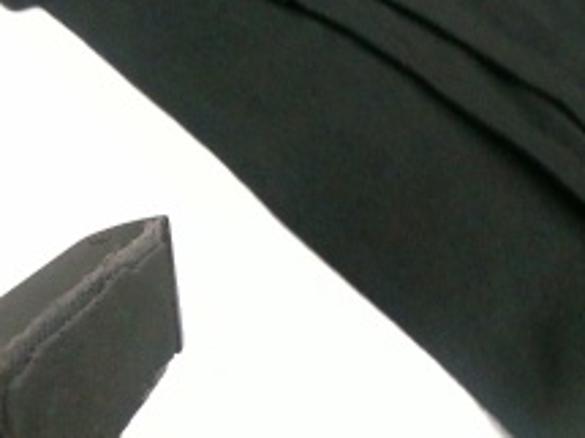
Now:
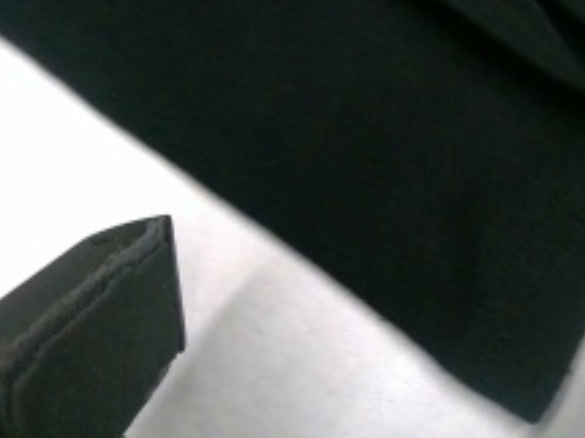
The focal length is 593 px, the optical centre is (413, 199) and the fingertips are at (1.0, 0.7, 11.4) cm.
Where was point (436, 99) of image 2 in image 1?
[529, 238]
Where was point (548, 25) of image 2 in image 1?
out of view
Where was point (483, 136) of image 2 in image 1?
[565, 272]
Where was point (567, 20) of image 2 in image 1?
out of view
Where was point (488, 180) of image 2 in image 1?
[568, 308]
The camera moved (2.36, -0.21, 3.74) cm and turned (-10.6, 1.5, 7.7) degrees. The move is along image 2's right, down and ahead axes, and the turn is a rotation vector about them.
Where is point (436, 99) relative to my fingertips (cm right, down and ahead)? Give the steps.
In image 1: (529, 238)
Lens distortion: small
With the camera's turn undone = (529, 238) rotated by (10.6, -1.5, -7.7) degrees = (511, 113)
Disparity in x = 511 - 436 = 75 px
Pixels from centre = 511 - 413 = 98 px
Depth = (focal length · move right - pixels from centre · move ahead) / disparity = (593 · 2.36 - 98 · 3.74) / 75 = (1399.48 - 366.52) / 75 = 1032.96 / 75 = 13.8 cm
Right of the camera = (x - centre x) · depth / focal length = (436 - 413) · 13.8 / 593 = 0.5 cm
Down from the camera = (y - centre y) · depth / focal length = (99 - 199) · 13.8 / 593 = -2.3 cm
Offset = (right, down, depth) - fingertips = (0.5, -2.3, 13.8) - (1.0, 0.7, 11.4) = (-0.5, -3.0, 2.4) cm
Between the fingers? no
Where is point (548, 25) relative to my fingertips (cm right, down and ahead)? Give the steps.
In image 1: out of view, so can't triangulate
Estimated depth ≈ 13.8 cm
Right of the camera = (x - centre x) · depth / focal length = (548 - 413) · 13.8 / 593 = 3.1 cm
Down from the camera = (y - centre y) · depth / focal length = (25 - 199) · 13.8 / 593 = -4.0 cm
Offset = (right, down, depth) - fingertips = (3.1, -4.0, 13.8) - (1.0, 0.7, 11.4) = (2.1, -4.7, 2.4) cm
Between the fingers? no
